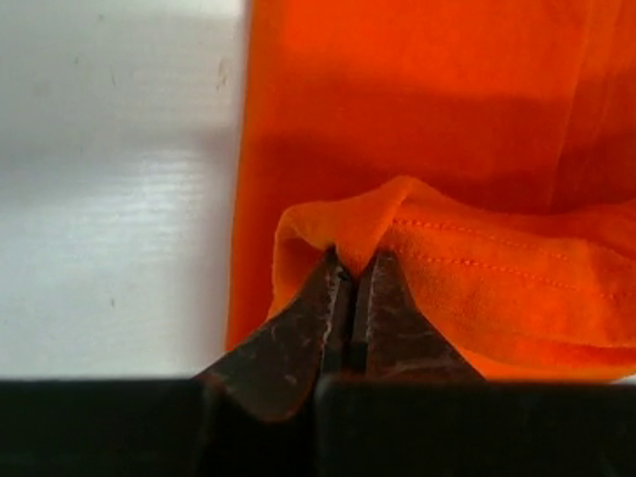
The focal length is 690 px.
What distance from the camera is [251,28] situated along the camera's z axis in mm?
181

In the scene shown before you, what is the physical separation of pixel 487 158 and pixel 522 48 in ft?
0.121

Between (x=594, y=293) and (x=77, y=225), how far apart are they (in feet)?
0.449

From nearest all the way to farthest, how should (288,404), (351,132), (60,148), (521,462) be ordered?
(521,462) → (288,404) → (60,148) → (351,132)

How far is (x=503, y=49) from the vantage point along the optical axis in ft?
0.671

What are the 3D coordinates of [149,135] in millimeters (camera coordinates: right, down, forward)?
(-44, -28, 187)

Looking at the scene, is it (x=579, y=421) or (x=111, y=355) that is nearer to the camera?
(x=579, y=421)

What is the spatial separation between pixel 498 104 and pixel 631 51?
5.6 cm

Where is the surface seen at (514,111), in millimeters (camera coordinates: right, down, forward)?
(63, -41, 215)

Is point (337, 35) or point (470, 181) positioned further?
point (470, 181)

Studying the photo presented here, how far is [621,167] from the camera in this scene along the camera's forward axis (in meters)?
0.241

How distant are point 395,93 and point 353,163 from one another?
24mm

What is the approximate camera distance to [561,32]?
207 mm

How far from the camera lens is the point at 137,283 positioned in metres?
0.205

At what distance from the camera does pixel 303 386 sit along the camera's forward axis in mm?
79

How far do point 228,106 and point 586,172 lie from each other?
0.425 feet

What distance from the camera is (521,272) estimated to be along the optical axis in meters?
0.164

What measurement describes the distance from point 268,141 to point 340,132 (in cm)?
2.1

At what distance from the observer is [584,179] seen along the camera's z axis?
0.238m

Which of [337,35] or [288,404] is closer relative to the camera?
[288,404]

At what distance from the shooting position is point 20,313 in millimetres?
197

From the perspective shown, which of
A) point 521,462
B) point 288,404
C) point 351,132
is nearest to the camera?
point 521,462

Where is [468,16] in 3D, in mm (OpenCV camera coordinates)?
(45, -66, 196)
